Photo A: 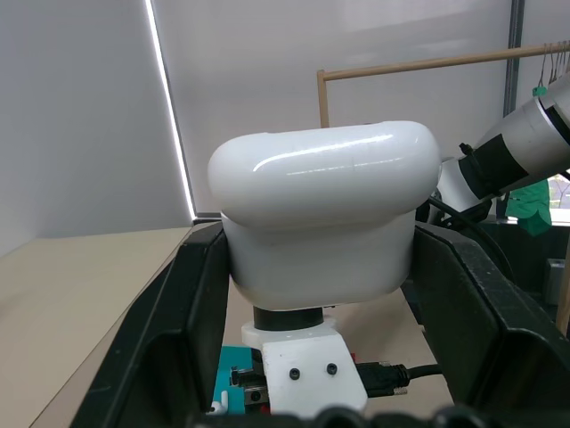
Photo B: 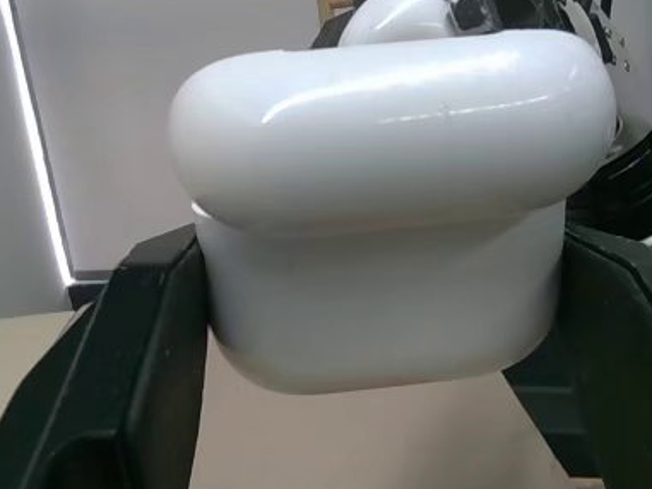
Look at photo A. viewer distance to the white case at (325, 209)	0.077 metres.
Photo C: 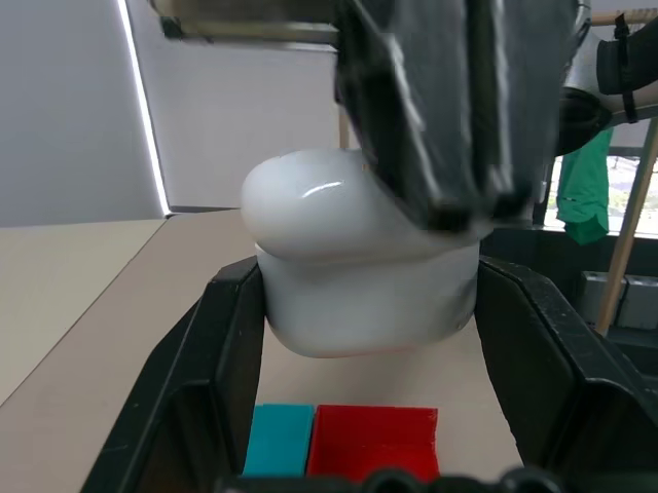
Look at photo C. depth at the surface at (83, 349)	0.329 metres.
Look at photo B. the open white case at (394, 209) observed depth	0.077 metres.
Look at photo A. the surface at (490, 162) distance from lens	0.311 metres.
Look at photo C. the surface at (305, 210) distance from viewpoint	0.071 metres.
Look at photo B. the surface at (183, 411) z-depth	0.080 metres.
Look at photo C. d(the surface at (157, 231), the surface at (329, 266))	0.552 metres.
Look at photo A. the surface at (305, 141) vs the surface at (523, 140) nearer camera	The surface at (305, 141).
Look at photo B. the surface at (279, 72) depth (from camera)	0.076 metres.
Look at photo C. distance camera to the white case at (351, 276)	0.083 metres.
